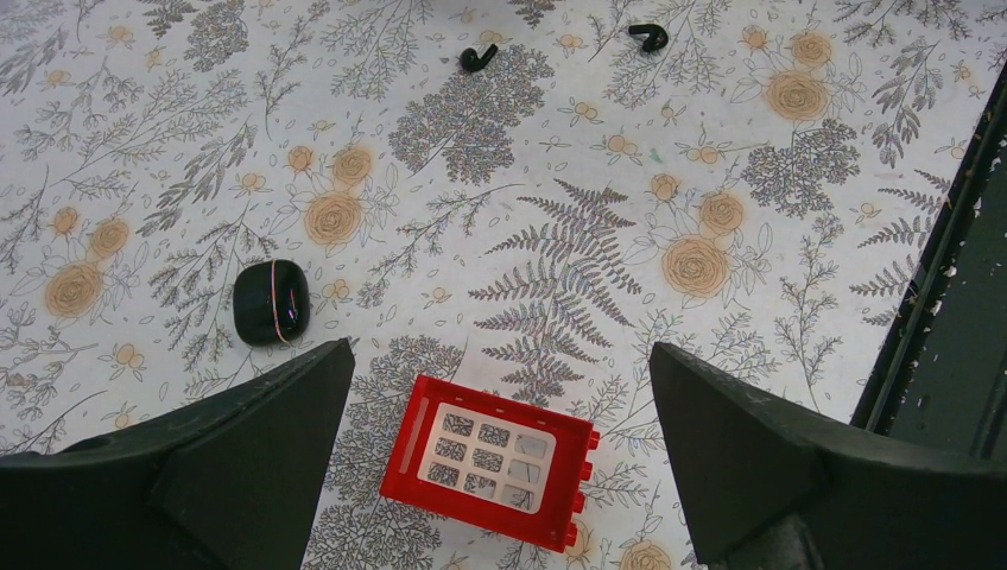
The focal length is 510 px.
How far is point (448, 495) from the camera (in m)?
0.278
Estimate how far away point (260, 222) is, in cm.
34.7
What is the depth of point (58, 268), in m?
0.348
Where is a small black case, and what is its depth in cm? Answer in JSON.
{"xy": [271, 284], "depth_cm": 30.6}
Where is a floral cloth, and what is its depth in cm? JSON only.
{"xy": [593, 201], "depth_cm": 33.3}
